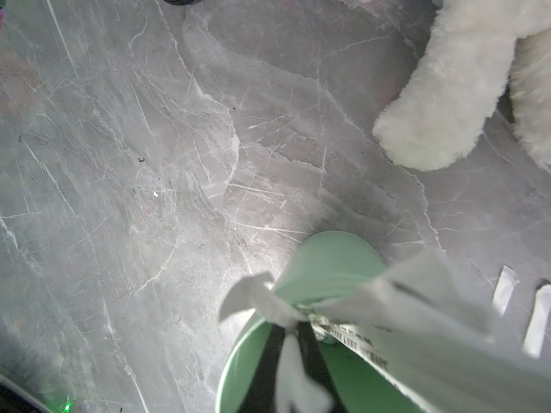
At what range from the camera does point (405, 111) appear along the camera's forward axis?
0.172m

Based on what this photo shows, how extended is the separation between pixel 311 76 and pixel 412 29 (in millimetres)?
101

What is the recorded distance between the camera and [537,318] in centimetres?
19.9

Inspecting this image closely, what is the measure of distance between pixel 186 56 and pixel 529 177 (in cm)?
36.0

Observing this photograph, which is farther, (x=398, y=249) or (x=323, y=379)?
(x=398, y=249)

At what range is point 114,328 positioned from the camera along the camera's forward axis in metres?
0.301

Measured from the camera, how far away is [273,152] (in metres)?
0.246

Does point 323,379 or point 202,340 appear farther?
point 202,340

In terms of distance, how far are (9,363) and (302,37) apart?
54.7 centimetres

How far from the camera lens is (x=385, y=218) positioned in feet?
0.736

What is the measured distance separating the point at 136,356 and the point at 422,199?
1.205ft

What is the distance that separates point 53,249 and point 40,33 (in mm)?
260

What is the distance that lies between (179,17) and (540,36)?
0.328 m

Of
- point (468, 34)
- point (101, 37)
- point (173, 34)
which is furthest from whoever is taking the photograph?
point (101, 37)

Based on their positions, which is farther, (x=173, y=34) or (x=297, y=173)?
(x=173, y=34)

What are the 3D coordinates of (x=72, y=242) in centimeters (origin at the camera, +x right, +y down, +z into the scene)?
(-26.0, 4.3, 31.1)

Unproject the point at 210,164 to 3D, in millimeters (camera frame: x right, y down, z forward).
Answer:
(-72, -45, 263)

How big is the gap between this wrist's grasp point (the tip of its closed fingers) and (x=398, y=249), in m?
0.172

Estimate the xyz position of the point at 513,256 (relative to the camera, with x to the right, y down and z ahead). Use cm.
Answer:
(21.6, 4.3, 20.1)

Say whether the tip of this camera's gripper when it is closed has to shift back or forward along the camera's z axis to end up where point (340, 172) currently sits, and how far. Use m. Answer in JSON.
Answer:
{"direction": "forward", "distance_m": 0.136}

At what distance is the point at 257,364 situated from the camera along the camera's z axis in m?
0.074

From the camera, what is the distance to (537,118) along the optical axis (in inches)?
6.45

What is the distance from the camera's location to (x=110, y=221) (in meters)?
0.297

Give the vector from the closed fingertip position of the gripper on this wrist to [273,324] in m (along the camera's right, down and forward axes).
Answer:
(-0.005, -0.004, -0.001)

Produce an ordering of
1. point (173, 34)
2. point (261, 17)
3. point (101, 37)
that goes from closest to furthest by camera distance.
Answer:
point (261, 17) → point (173, 34) → point (101, 37)

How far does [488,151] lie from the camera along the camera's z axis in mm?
202

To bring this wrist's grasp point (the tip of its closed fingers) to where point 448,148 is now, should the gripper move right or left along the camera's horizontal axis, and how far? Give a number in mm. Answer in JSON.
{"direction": "right", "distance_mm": 128}
